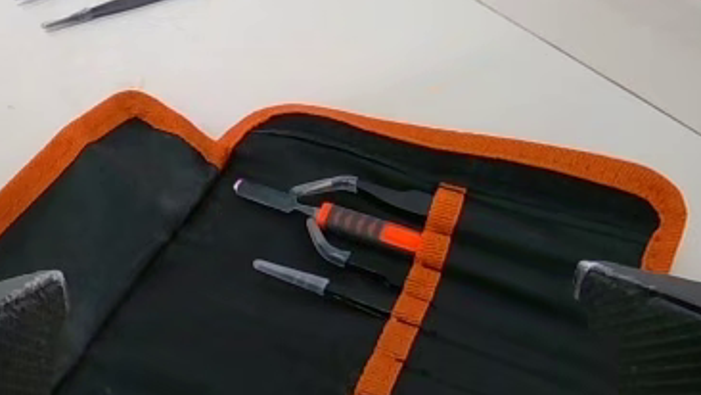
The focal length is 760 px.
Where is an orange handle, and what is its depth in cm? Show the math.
Location: (338, 219)
Endpoints: (319, 214), (420, 244)
Apparent span = √((420 − 319)² + (244 − 214)²) = 105 px
Physical span ≈ 3.6 cm
Depth = focal length × physical span ÷ apparent span = 760 × 3.6 ÷ 105 = 26.1 cm
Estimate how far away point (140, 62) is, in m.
0.33
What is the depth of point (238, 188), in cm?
27.3
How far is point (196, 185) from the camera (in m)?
0.27
